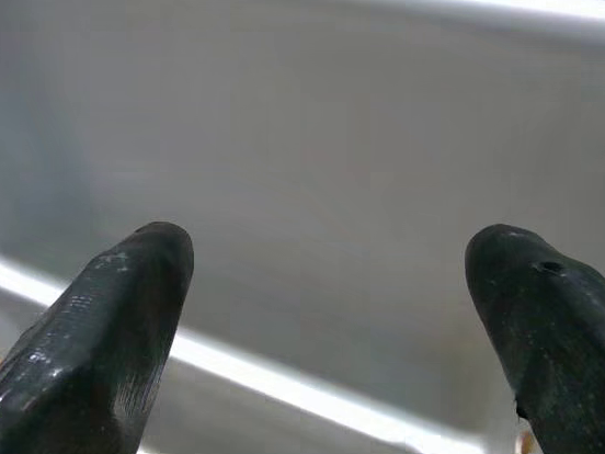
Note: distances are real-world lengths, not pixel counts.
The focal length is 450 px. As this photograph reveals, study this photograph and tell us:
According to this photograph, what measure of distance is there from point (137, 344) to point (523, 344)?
0.214ft

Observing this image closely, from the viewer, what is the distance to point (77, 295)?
6.6cm

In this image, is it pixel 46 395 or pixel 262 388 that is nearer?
pixel 46 395

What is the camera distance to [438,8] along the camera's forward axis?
121 mm

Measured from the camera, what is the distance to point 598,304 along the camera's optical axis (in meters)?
0.065

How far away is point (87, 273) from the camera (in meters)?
0.073

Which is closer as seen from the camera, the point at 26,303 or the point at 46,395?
the point at 46,395

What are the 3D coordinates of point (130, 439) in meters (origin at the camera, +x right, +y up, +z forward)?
(-0.028, -0.034, 0.071)

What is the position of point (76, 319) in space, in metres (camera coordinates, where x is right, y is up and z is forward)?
(-0.031, -0.013, 0.061)

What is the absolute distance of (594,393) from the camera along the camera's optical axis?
60 millimetres

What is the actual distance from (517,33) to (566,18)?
0.012 meters

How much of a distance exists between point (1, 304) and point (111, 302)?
1.032 feet

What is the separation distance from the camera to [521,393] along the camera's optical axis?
78mm

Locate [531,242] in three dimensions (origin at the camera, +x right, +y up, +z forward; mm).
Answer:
(45, -3, 88)

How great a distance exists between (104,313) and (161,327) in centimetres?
2.1

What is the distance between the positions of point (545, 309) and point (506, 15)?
8.6 cm

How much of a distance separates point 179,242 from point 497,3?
103 millimetres

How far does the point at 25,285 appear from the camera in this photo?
306 mm

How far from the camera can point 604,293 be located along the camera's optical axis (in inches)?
2.65

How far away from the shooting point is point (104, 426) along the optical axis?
0.203 feet
